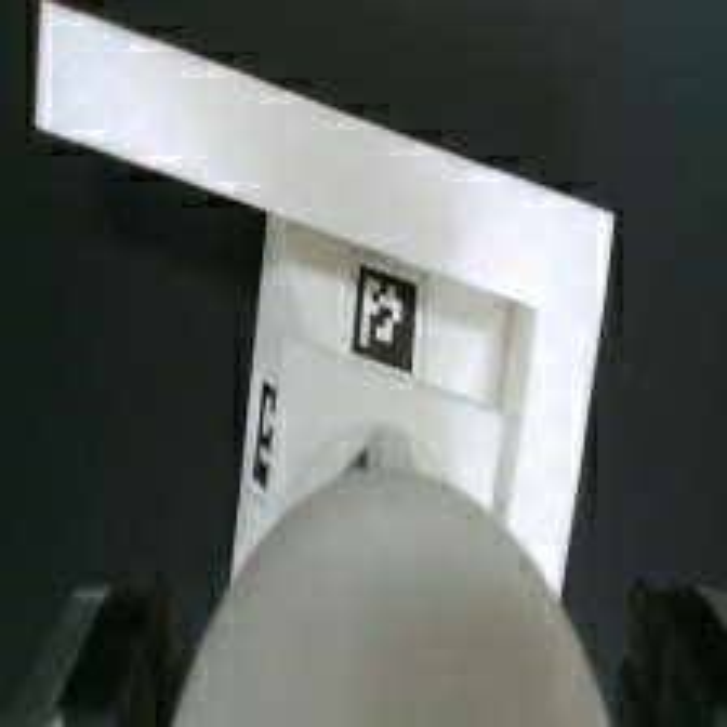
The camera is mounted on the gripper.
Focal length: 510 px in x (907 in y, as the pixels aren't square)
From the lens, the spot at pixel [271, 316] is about 16.9 cm away.
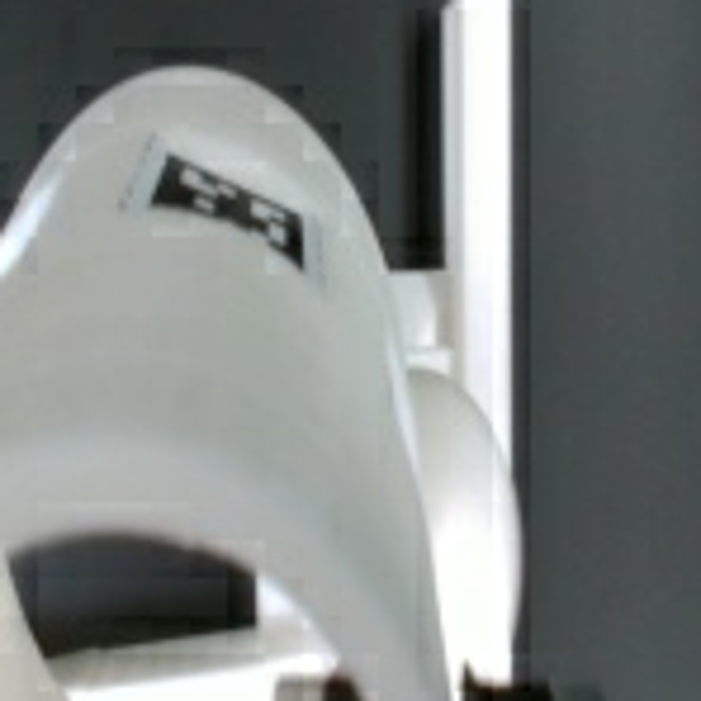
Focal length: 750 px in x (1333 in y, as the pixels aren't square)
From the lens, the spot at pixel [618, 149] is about 34.2 cm away.
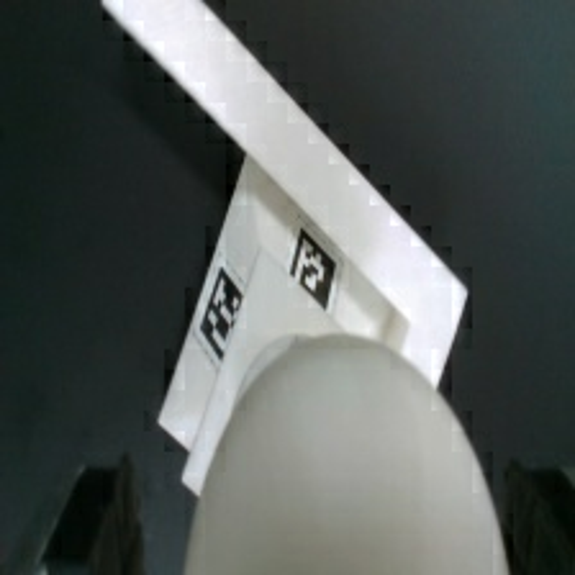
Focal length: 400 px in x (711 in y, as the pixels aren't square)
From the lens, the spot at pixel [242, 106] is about 16.9 cm away.
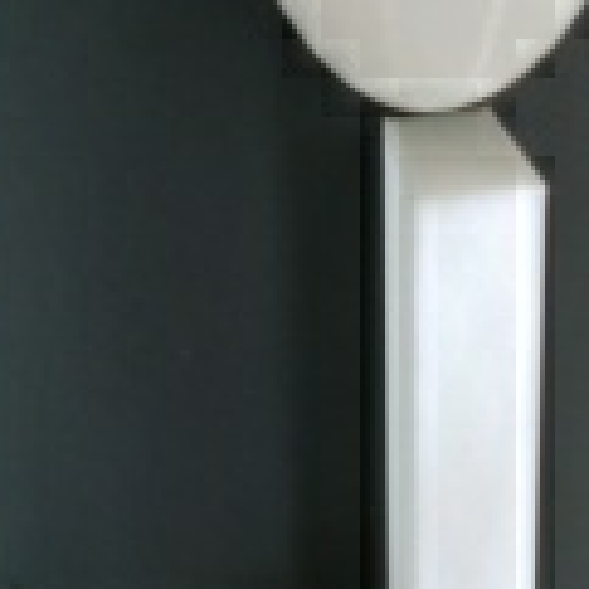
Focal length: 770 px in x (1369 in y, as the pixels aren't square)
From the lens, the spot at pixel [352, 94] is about 14.3 cm away.
